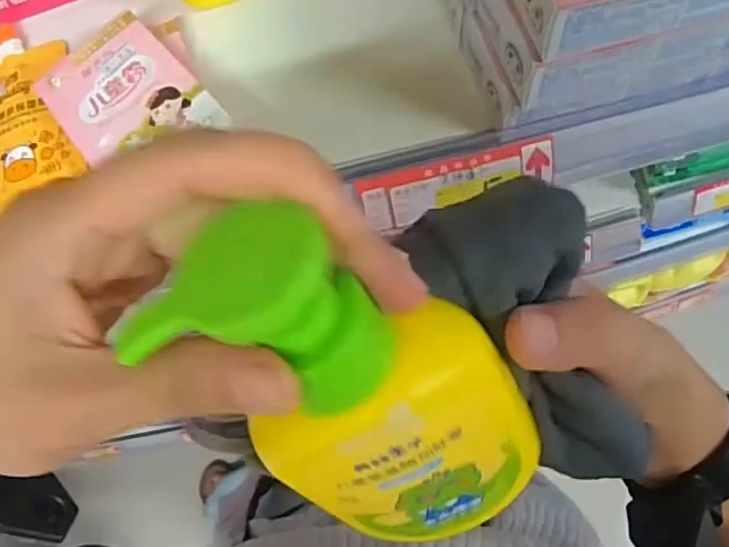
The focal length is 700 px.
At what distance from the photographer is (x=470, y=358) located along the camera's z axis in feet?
0.57

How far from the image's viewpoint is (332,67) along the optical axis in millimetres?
358

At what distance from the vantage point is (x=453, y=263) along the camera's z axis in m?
0.17

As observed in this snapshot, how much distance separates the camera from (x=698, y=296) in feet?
4.13

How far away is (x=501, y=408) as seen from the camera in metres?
0.19

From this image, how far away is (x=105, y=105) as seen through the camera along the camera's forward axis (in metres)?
0.32

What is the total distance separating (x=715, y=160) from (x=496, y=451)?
1.619 feet

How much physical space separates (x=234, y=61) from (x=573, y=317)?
0.25 metres

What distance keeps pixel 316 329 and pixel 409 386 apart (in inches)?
1.23

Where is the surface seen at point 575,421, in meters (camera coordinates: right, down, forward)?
(0.067, 0.047, 0.210)

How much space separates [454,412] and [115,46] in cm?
26.2

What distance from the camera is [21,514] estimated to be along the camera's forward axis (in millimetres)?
216

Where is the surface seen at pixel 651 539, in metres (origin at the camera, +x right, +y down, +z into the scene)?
(0.120, 0.109, 0.256)

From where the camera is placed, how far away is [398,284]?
15.1 centimetres

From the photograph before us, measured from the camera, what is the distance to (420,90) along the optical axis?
35.2cm

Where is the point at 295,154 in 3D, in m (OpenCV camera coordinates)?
(-0.013, -0.023, 0.133)
